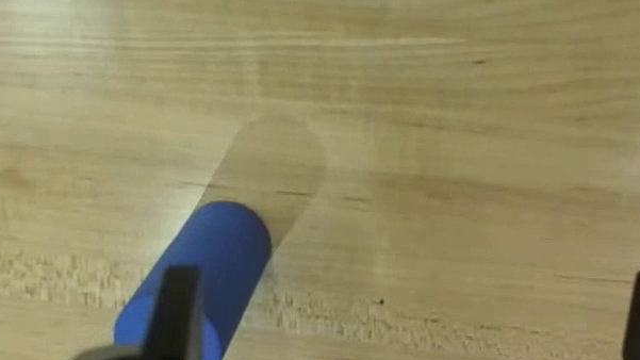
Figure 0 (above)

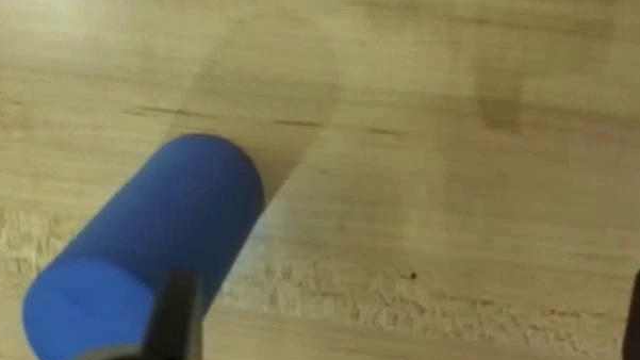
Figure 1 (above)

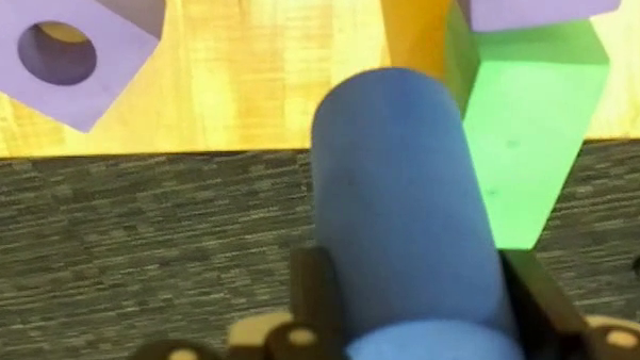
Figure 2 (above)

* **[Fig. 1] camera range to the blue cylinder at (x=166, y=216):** 18 cm
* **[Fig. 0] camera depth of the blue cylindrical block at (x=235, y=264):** 28 cm
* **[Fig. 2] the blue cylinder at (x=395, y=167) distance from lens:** 17 cm
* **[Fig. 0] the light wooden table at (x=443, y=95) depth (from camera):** 29 cm
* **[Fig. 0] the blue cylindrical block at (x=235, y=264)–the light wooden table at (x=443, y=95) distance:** 10 cm
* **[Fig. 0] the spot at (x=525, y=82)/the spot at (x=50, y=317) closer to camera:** the spot at (x=525, y=82)
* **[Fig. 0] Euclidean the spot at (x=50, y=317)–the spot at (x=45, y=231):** 4 cm
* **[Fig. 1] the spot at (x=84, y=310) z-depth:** 16 cm
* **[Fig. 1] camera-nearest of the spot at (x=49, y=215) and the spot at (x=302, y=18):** the spot at (x=302, y=18)
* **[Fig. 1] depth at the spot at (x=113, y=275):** 16 cm
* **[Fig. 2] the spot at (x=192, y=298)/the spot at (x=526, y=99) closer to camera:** the spot at (x=526, y=99)
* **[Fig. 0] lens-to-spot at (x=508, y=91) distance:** 28 cm
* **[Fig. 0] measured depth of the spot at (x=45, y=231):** 34 cm
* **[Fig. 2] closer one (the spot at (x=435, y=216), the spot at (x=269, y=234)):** the spot at (x=435, y=216)
